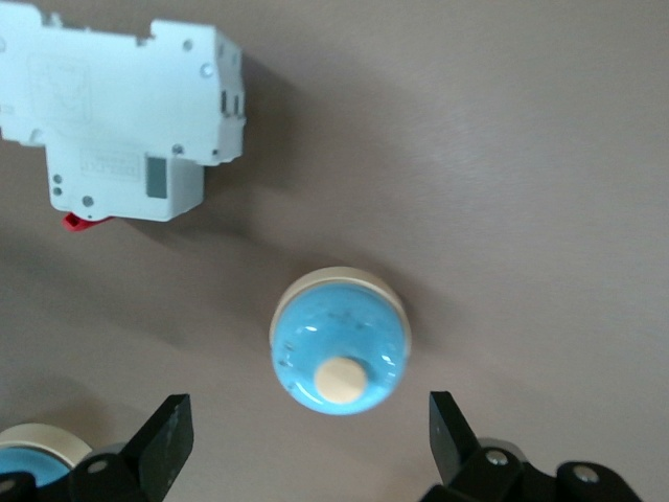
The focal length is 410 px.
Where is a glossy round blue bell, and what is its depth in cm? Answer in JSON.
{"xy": [340, 334], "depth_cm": 15.9}
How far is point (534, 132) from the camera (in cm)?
16.6
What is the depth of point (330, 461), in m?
0.216
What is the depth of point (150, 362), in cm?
20.1
